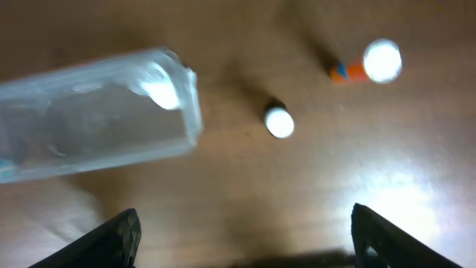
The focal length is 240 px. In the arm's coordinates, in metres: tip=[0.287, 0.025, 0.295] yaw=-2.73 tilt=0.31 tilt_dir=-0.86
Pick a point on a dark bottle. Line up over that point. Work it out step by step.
Dark bottle: at (279, 121)
Going straight down, the gripper lands at: (254, 129)
Offset right in the picture ≈ 0.031 m
Offset up in the picture ≈ 0.024 m
Picture right, in the arm's axes = (cos(yaw), sin(yaw)) = (cos(-2.73), sin(-2.73)) = (-0.916, -0.400)
Picture up, in the arm's axes = (-sin(yaw), cos(yaw)) = (0.400, -0.916)
Move = offset right × picture right + offset up × picture up = 0.031 × (-0.916, -0.400) + 0.024 × (0.400, -0.916) = (-0.019, -0.034) m
Target = tip + move = (0.287, 0.025) + (-0.019, -0.034) = (0.268, -0.009) m
Distance to move = √((-0.019)² + (-0.034)²) = 0.039 m
Already lined up (within 0.02 m)? 0.039 ≥ 0.02, so no
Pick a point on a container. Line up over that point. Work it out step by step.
Container: at (74, 118)
Going straight down, the gripper lands at: (254, 129)
Offset right in the picture ≈ -0.320 m
Offset up in the picture ≈ 0.014 m
Picture right, in the arm's axes = (cos(yaw), sin(yaw)) = (cos(-2.73), sin(-2.73)) = (-0.916, -0.400)
Picture up, in the arm's axes = (-sin(yaw), cos(yaw)) = (0.400, -0.916)
Move = offset right × picture right + offset up × picture up = -0.320 × (-0.916, -0.400) + 0.014 × (0.400, -0.916) = (0.299, 0.115) m
Target = tip + move = (0.287, 0.025) + (0.299, 0.115) = (0.586, 0.140) m
Distance to move = √(0.299² + 0.115²) = 0.320 m
Already lined up (within 0.02 m)? 0.320 ≥ 0.02, so no
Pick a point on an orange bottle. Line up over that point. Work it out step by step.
Orange bottle: at (369, 63)
Going straight down, the gripper lands at: (254, 129)
Offset right in the picture ≈ 0.117 m
Offset up in the picture ≈ 0.084 m
Picture right, in the arm's axes = (cos(yaw), sin(yaw)) = (cos(-2.73), sin(-2.73)) = (-0.916, -0.400)
Picture up, in the arm's axes = (-sin(yaw), cos(yaw)) = (0.400, -0.916)
Move = offset right × picture right + offset up × picture up = 0.117 × (-0.916, -0.400) + 0.084 × (0.400, -0.916) = (-0.074, -0.124) m
Target = tip + move = (0.287, 0.025) + (-0.074, -0.124) = (0.213, -0.099) m
Distance to move = √((-0.074)² + (-0.124)²) = 0.144 m
Already lined up (within 0.02 m)? 0.144 ≥ 0.02, so no
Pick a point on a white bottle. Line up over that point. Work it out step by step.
White bottle: at (161, 85)
Going straight down, the gripper lands at: (254, 129)
Offset right in the picture ≈ -0.110 m
Offset up in the picture ≈ 0.065 m
Picture right, in the arm's axes = (cos(yaw), sin(yaw)) = (cos(-2.73), sin(-2.73)) = (-0.916, -0.400)
Picture up, in the arm's axes = (-sin(yaw), cos(yaw)) = (0.400, -0.916)
Move = offset right × picture right + offset up × picture up = -0.110 × (-0.916, -0.400) + 0.065 × (0.400, -0.916) = (0.127, -0.016) m
Target = tip + move = (0.287, 0.025) + (0.127, -0.016) = (0.414, 0.009) m
Distance to move = √(0.127² + (-0.016)²) = 0.128 m
Already lined up (within 0.02 m)? 0.128 ≥ 0.02, so no
